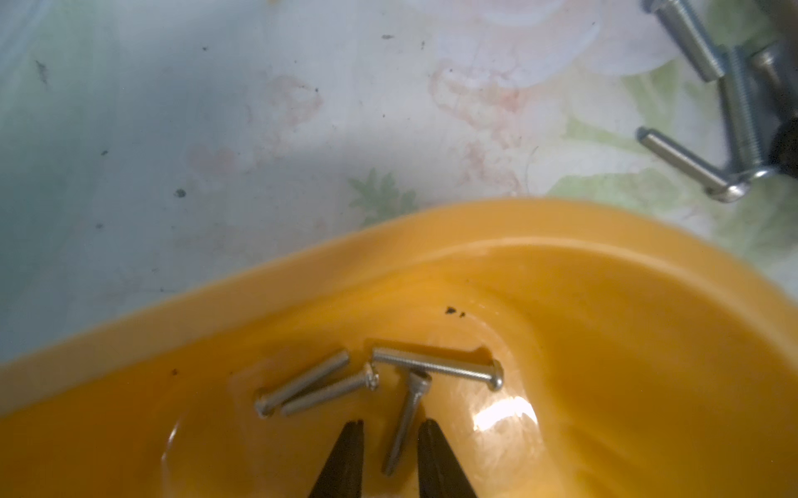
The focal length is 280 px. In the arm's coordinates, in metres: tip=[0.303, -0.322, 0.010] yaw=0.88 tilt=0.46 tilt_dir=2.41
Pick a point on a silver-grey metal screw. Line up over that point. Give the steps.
Silver-grey metal screw: pixel (488, 374)
Where the gripper would land: (390, 424)
Offset right in the picture: about 0.031 m
Offset up in the picture: about 0.018 m
Picture right, in the arm's axes = (cos(yaw), sin(yaw)) = (cos(0.88), sin(0.88)) = (0.637, 0.771)
Picture up, in the arm's axes = (-sin(yaw), cos(yaw)) = (-0.771, 0.637)
Move = offset right * picture right + offset up * picture up = 0.031 * (0.637, 0.771) + 0.018 * (-0.771, 0.637) = (0.006, 0.035) m
Goal = tip + move = (0.303, -0.322) + (0.006, 0.035) = (0.309, -0.287) m
Distance to move = sqrt(0.006^2 + 0.035^2) = 0.036 m
Lined up to begin with (within 0.02 m)? 0.036 >= 0.02, so no
